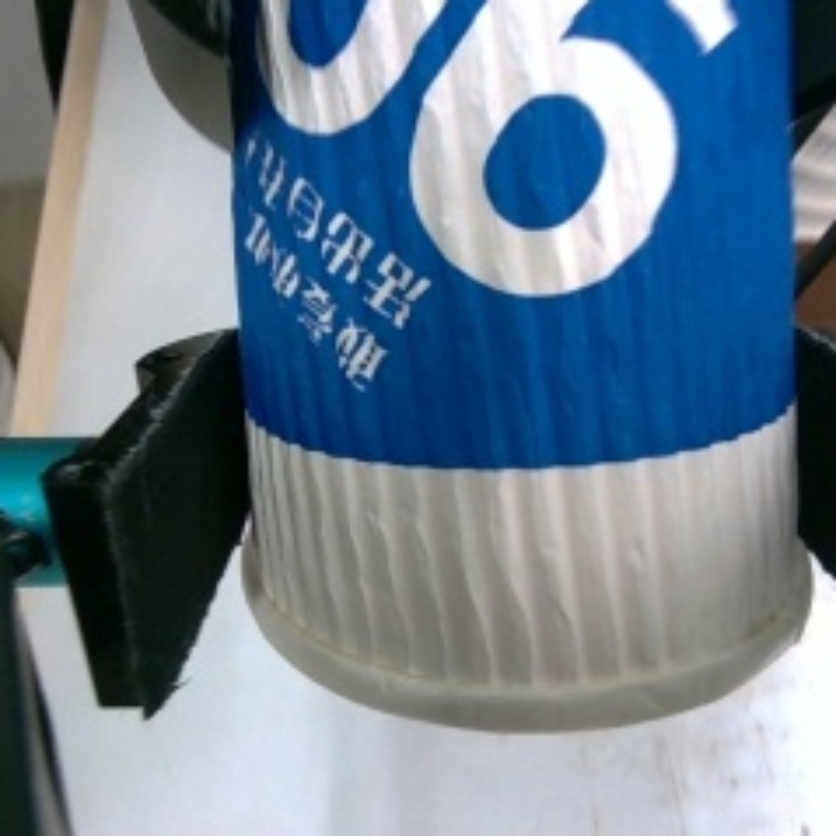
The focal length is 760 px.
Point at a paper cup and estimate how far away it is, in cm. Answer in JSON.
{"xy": [526, 557], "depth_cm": 7.7}
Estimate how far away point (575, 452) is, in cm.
7.6
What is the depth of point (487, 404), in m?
0.07
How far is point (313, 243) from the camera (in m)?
0.08
